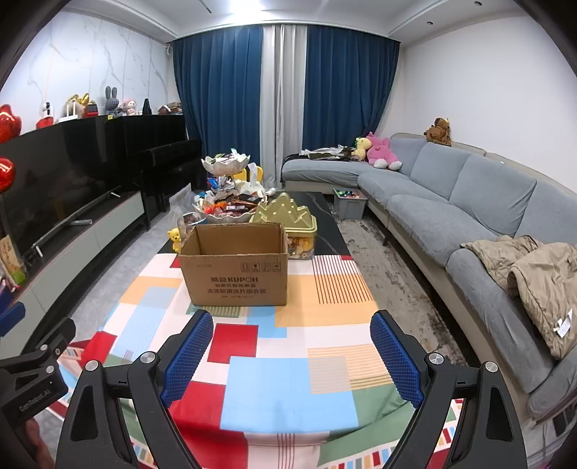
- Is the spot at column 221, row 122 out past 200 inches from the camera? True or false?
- False
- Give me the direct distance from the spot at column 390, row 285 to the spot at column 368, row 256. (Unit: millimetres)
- 315 millimetres
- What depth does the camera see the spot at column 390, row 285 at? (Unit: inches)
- 46.3 inches
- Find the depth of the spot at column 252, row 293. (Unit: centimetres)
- 48.4 centimetres
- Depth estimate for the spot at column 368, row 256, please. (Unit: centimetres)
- 144.2 centimetres
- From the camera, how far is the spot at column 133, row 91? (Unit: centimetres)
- 148.6 centimetres
